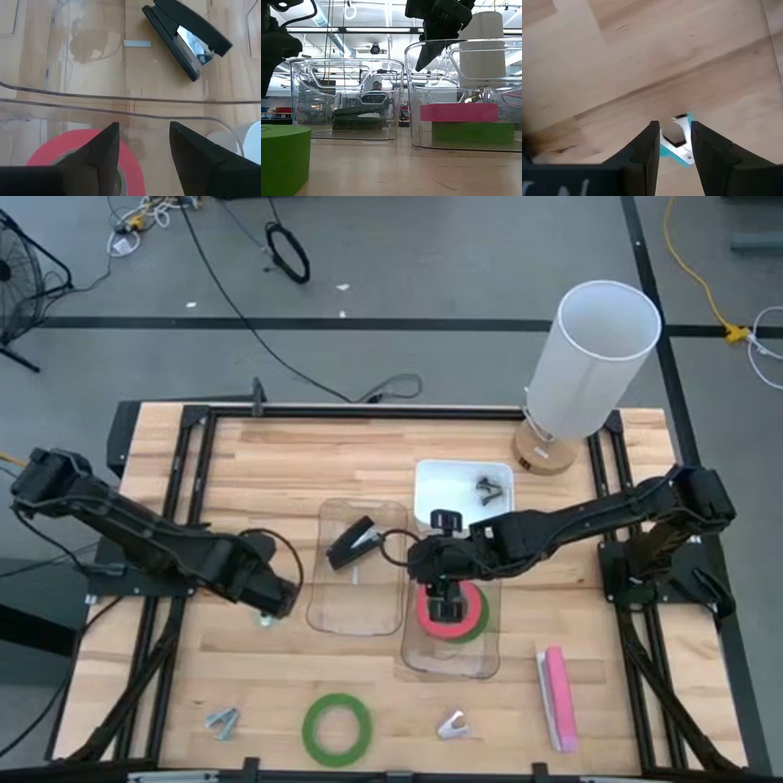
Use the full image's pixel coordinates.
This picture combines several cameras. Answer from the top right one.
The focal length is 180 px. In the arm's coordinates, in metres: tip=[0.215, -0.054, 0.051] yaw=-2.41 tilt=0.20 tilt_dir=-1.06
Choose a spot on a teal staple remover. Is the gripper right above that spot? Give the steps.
Teal staple remover: at (686, 155)
Going straight down, the gripper lands at: (667, 108)
Offset right in the image ≈ 0.017 m
Offset up in the image ≈ -0.047 m
Image right, in the arm's axes = (cos(yaw), sin(yaw)) = (cos(-2.41), sin(-2.41)) = (-0.744, -0.668)
Image up, in the arm's axes = (-sin(yaw), cos(yaw)) = (0.668, -0.744)
Move = offset right × image right + offset up × image up = 0.017 × (-0.744, -0.668) + (-0.047) × (0.668, -0.744) = (-0.044, 0.024) m
Goal = tip + move = (0.215, -0.054) + (-0.044, 0.024) = (0.171, -0.030) m
Length of the move = √((-0.044)² + 0.024²) = 0.050 m
Lined up (within 0.02 m)? 0.050 ≥ 0.02, so no
